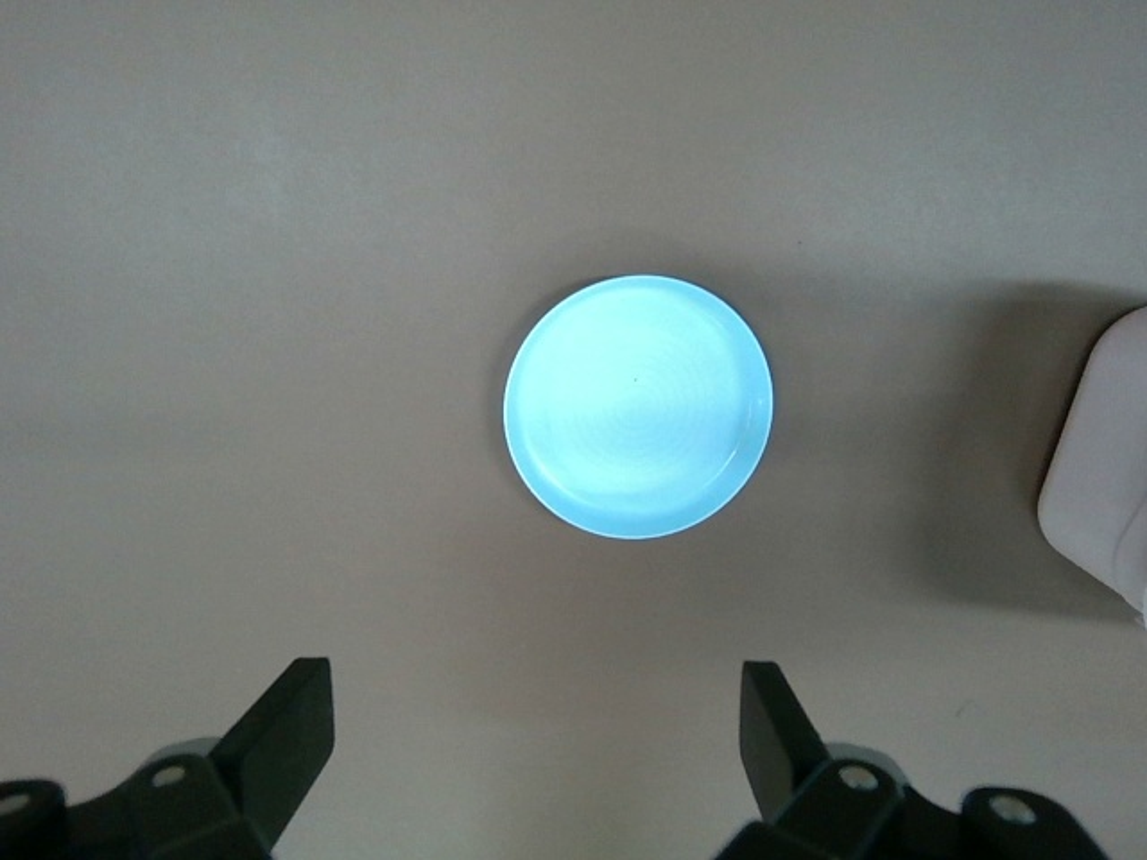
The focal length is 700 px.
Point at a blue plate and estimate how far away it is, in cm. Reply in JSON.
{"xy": [638, 405], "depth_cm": 48.9}
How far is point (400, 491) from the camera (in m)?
0.498
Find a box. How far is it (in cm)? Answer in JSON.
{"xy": [1103, 466], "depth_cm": 45.9}
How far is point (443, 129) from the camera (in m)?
0.434
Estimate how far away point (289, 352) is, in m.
0.465
